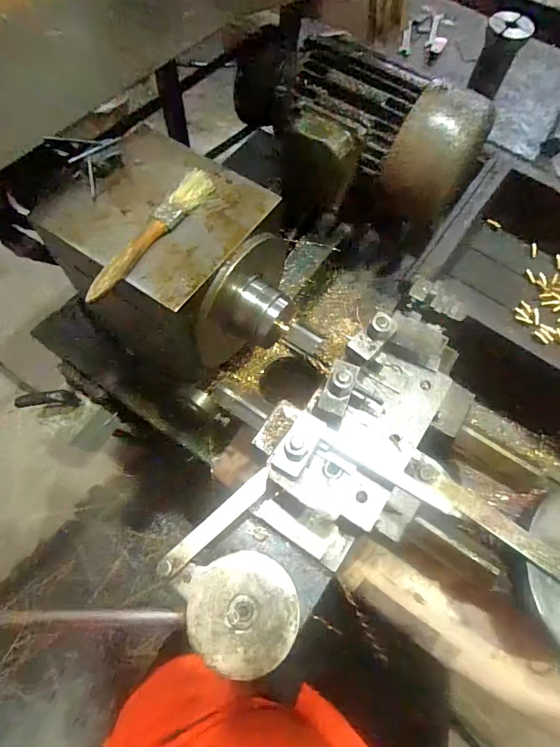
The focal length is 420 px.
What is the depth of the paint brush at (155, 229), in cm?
36.1
